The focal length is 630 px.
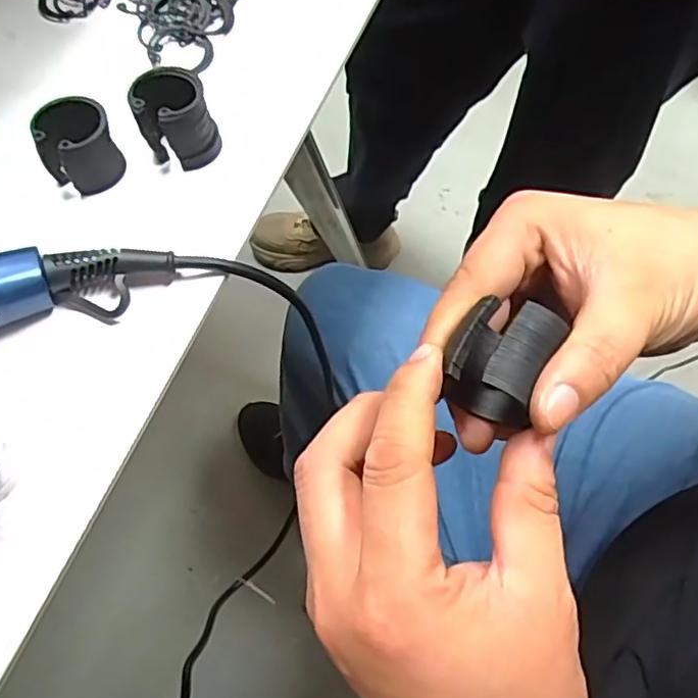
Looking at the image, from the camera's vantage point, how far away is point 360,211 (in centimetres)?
100.7

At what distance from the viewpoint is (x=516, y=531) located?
0.201 meters

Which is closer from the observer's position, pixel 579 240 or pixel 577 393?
pixel 577 393

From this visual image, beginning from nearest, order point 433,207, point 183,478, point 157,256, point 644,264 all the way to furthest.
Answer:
1. point 644,264
2. point 157,256
3. point 183,478
4. point 433,207

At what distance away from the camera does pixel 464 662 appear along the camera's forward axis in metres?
0.175

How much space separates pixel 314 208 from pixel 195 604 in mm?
585

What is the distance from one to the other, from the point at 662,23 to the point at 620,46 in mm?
40

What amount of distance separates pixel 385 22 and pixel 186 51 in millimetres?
391

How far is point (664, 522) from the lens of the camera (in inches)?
14.12

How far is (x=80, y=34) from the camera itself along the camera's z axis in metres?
0.389

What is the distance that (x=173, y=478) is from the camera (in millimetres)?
959

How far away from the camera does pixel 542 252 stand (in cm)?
23.9

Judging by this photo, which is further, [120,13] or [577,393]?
[120,13]

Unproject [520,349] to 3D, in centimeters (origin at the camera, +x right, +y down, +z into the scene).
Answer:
(5.5, 0.0, 20.4)

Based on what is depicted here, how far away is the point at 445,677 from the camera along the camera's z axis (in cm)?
17.4

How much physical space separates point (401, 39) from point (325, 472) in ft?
2.110

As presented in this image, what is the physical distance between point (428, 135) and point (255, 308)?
37.0 cm

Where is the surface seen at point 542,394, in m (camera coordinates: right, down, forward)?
(0.061, 0.014, 0.201)

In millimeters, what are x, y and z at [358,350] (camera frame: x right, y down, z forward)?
(7, 1, 494)

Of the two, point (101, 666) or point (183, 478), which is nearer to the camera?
point (101, 666)

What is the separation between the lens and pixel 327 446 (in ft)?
0.703

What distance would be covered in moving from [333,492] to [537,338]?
0.273 feet

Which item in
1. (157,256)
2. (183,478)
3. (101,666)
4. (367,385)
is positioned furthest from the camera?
(183,478)
